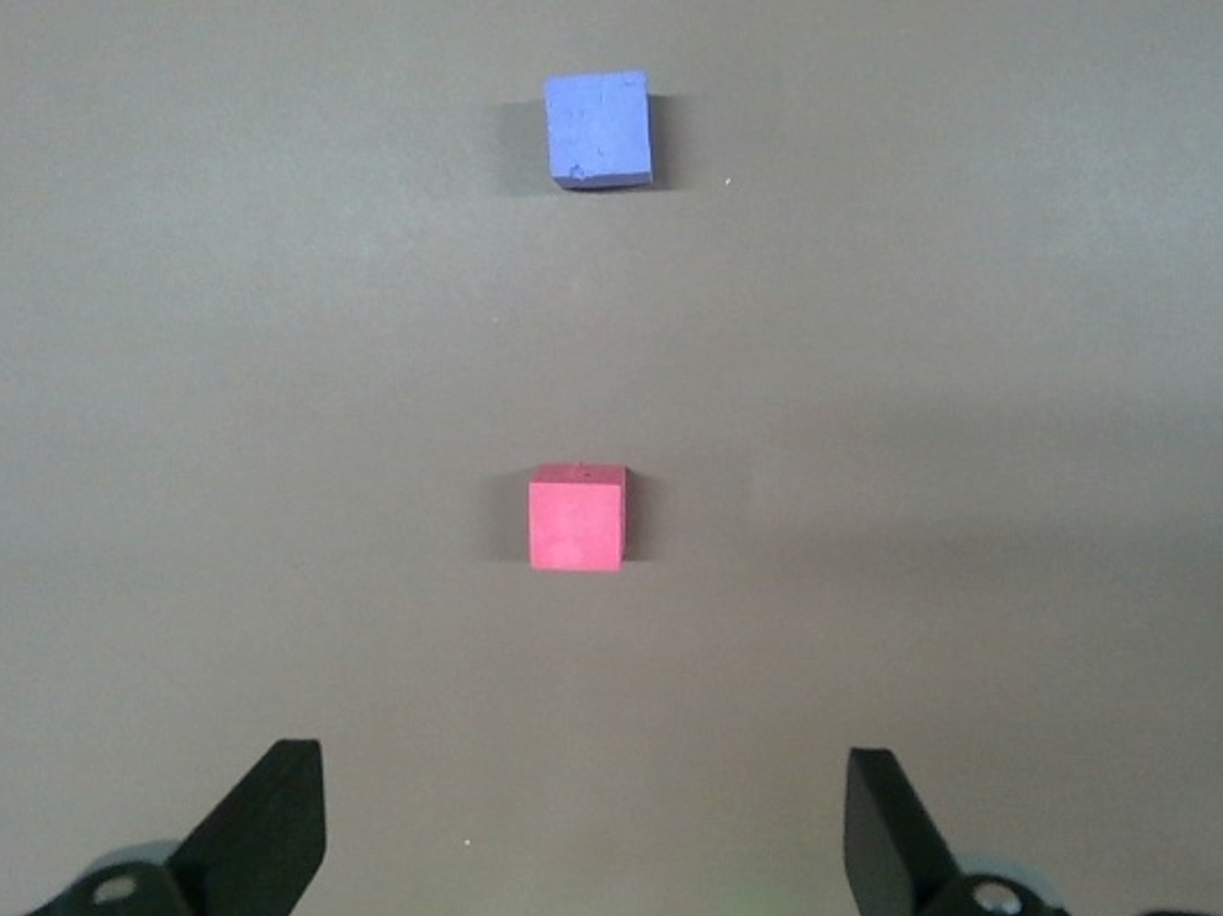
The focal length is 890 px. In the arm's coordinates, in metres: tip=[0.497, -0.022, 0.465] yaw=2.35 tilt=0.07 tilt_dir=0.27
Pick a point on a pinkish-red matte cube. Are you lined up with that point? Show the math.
Pinkish-red matte cube: pixel (580, 518)
Spot straight below the gripper: (649, 453)
Gap right in the picture ~ -0.044 m
Gap up in the picture ~ -0.034 m
Picture right, in the arm's axes = (cos(yaw), sin(yaw)) = (cos(2.35), sin(2.35)) = (-0.703, 0.711)
Picture up, in the arm's axes = (-sin(yaw), cos(yaw)) = (-0.711, -0.703)
Move = gap right * picture right + gap up * picture up = -0.044 * (-0.703, 0.711) + (-0.034) * (-0.711, -0.703) = (0.055, -0.007) m
Goal = tip + move = (0.497, -0.022) + (0.055, -0.007) = (0.552, -0.029) m
Distance to move = sqrt(0.055**2 + (-0.007)**2) = 0.055 m
Lined up (within 0.02 m)? 0.055 >= 0.02, so no
